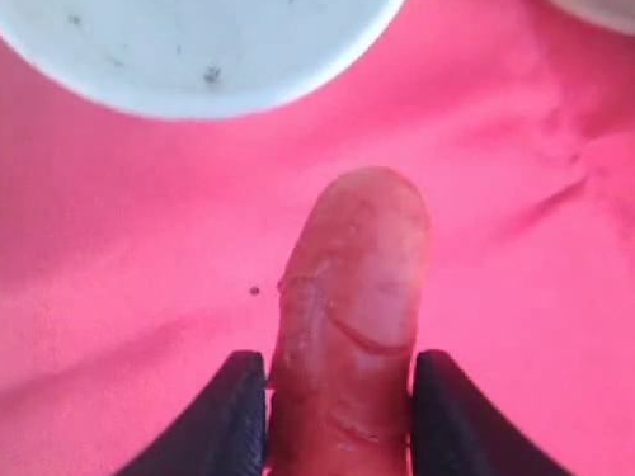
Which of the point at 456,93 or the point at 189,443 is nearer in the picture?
the point at 189,443

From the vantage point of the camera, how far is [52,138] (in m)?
0.209

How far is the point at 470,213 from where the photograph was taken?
217 millimetres

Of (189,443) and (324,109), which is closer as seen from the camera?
(189,443)

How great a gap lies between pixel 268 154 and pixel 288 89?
5.2 centimetres

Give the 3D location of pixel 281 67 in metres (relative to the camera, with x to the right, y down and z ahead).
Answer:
(-0.011, -0.050, 0.182)

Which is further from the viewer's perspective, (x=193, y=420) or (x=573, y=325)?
(x=573, y=325)

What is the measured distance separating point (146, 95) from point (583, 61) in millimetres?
150

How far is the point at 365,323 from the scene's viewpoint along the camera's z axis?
103mm

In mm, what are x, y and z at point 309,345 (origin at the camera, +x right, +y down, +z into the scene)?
(-1, 18, 104)

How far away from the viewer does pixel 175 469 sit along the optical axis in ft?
0.248

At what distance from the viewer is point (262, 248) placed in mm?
214

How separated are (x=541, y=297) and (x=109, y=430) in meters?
0.154

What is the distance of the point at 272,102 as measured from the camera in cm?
16.2

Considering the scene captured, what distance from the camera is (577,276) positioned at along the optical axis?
0.721 feet

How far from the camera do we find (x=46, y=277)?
210mm

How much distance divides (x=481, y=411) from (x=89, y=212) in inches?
6.29

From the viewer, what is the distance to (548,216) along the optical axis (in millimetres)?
219

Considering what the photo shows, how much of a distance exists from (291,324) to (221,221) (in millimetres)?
111

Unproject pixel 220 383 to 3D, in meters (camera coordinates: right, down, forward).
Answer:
(-0.015, 0.023, 0.100)

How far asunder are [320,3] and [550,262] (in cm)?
11.8
